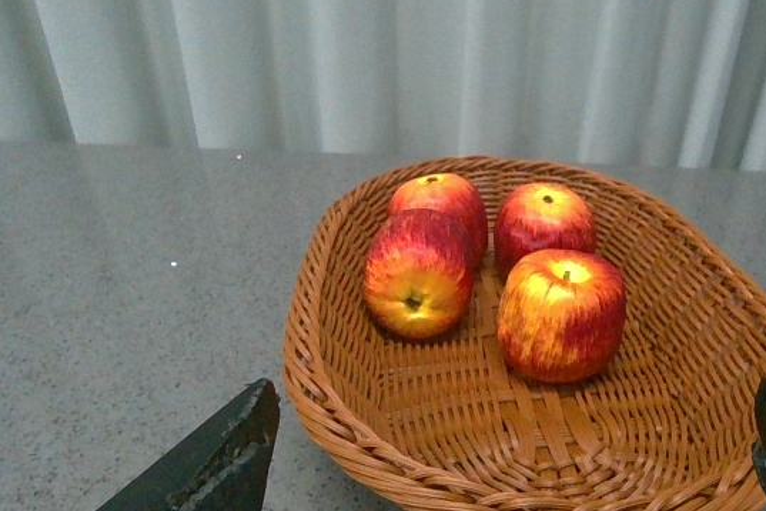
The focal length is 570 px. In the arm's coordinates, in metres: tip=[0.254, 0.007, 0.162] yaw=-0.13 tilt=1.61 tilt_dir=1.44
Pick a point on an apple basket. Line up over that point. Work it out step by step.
Apple basket: pixel (685, 446)
Spot straight below the gripper: below the image
Offset right in the image ≈ 0.106 m
Offset up in the image ≈ 0.120 m
Image right, in the arm's axes = (cos(yaw), sin(yaw)) = (cos(-0.13), sin(-0.13)) = (0.992, -0.130)
Image up, in the arm's axes = (-sin(yaw), cos(yaw)) = (0.130, 0.992)
Move = offset right * image right + offset up * image up = 0.106 * (0.992, -0.130) + 0.120 * (0.130, 0.992) = (0.121, 0.105) m
New position = tip + move = (0.254, 0.007) + (0.121, 0.105) = (0.375, 0.112) m
Distance to move = sqrt(0.121^2 + 0.105^2) = 0.160 m
Already lined up (within 0.02 m)? 0.160 >= 0.02, so no
